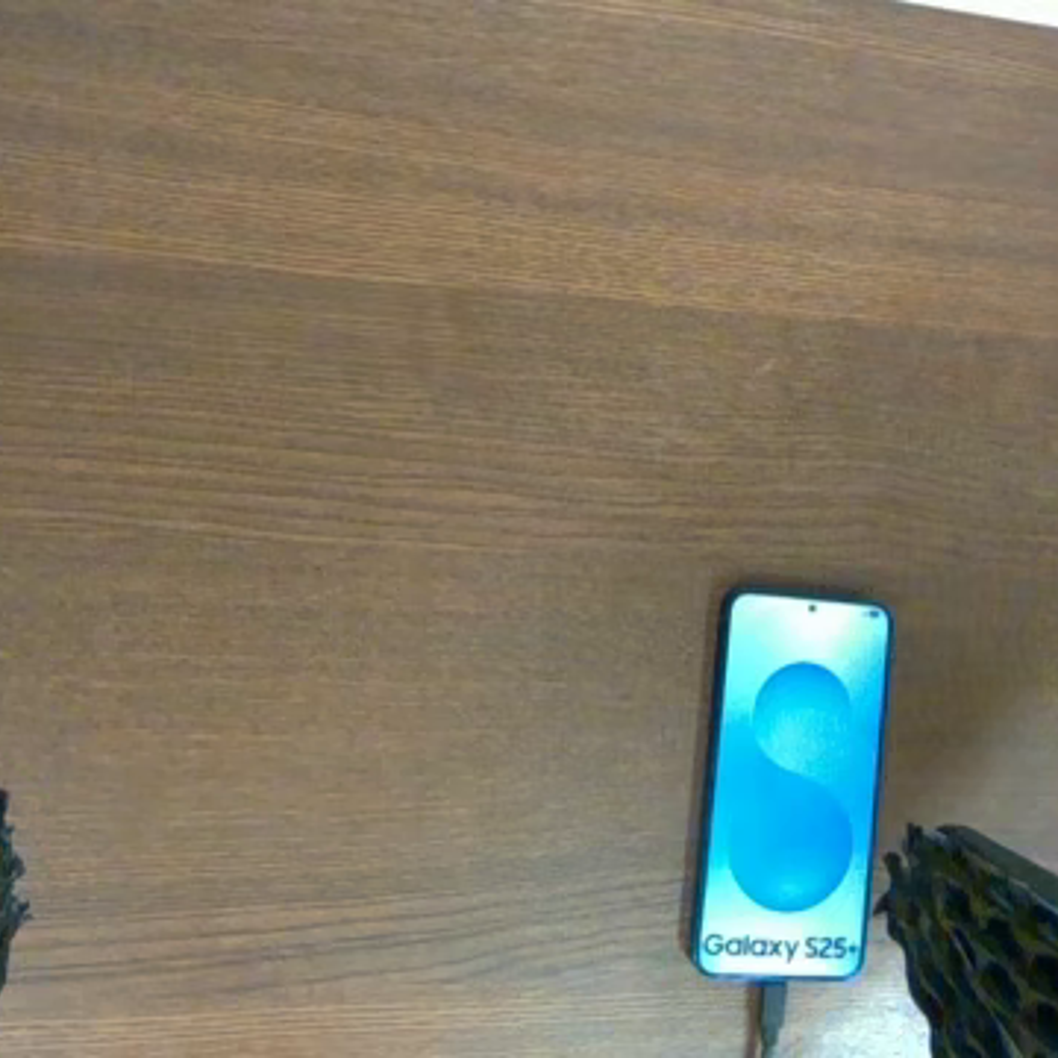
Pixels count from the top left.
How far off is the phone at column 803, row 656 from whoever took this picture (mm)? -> 397 mm
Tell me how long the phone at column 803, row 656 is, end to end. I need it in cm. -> 15.6 cm
